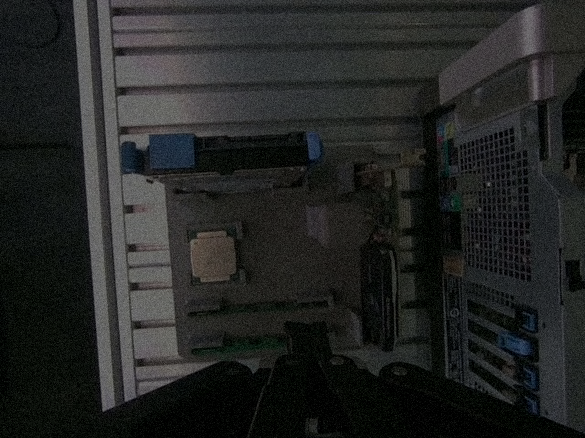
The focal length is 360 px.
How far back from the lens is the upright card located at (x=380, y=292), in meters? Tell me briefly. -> Roughly 0.308 m from the viewpoint.
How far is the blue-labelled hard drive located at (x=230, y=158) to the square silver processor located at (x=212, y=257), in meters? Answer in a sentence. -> They're about 0.157 m apart.
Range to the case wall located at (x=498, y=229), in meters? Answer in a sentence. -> It's about 0.280 m away.
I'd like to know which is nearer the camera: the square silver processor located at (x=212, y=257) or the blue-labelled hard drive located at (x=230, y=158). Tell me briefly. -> The blue-labelled hard drive, I think.
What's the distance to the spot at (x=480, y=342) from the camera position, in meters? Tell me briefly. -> Looks like 0.341 m.
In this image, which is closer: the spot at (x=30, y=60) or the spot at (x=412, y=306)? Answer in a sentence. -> That's the spot at (x=412, y=306).
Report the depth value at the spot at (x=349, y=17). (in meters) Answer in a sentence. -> I'd say 0.379 m.
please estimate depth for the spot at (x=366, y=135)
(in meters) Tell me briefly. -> 0.382 m.
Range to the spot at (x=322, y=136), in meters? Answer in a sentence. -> It's roughly 0.378 m from the lens.
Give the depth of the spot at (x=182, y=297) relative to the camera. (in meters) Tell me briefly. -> Around 0.365 m.
